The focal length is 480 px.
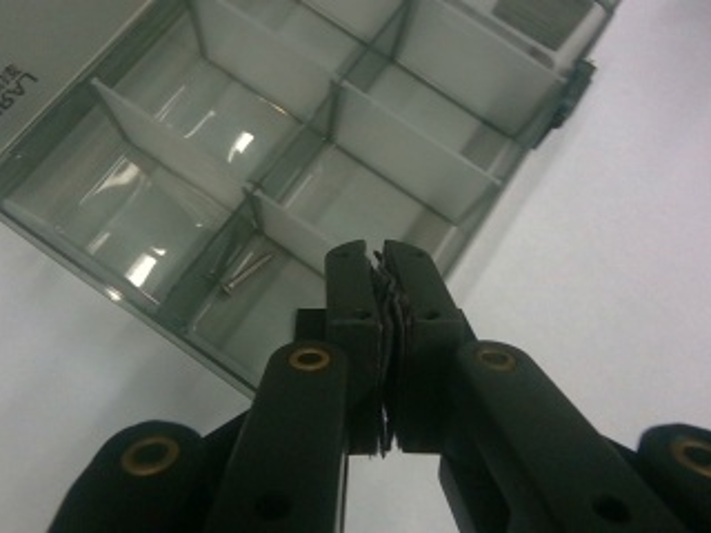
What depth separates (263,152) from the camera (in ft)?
0.64

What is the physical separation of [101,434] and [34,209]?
0.285ft

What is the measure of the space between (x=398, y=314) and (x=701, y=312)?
7.21 inches

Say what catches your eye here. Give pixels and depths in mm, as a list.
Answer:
- box [403, 127]: 163 mm

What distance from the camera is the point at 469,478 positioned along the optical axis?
0.230 ft

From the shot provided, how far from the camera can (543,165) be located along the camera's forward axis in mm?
211

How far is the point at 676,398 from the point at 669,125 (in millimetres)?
121

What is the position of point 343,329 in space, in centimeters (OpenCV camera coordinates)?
(-0.2, 1.0, 7.7)

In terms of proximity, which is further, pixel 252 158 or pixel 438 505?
pixel 252 158

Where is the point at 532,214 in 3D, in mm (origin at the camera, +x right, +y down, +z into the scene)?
(73, -22, 205)

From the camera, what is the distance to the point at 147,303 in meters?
0.17

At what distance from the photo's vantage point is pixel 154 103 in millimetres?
191

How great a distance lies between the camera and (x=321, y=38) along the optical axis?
0.21m

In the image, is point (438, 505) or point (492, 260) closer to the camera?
point (438, 505)

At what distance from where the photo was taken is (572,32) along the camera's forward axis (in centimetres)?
20.5

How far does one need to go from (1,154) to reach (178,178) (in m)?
0.06

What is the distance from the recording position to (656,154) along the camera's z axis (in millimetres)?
221

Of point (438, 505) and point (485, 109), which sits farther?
point (485, 109)
